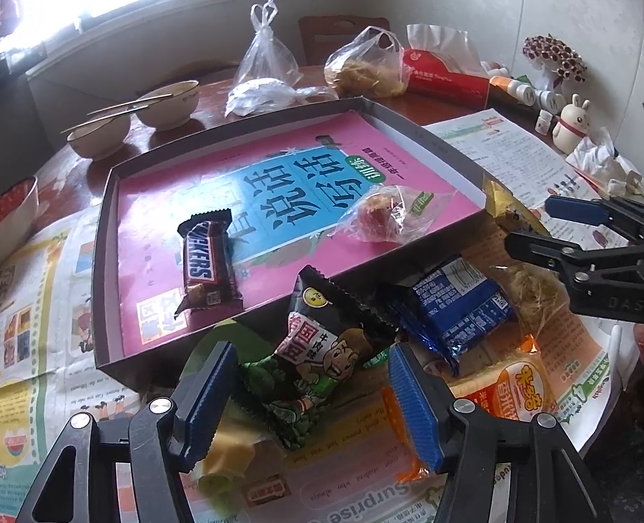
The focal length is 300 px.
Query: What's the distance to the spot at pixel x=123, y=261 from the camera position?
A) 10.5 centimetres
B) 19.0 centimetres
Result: B
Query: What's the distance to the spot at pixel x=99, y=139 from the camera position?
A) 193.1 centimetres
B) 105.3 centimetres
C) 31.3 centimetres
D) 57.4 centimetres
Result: C
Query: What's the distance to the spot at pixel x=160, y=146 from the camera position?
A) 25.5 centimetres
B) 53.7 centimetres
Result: A
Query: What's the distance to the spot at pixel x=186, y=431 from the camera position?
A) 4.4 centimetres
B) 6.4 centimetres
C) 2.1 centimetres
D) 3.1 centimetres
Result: B
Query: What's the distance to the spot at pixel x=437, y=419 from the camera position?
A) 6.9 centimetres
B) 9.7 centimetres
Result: A
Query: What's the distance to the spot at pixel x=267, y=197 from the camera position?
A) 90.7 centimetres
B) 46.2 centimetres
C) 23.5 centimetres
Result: C
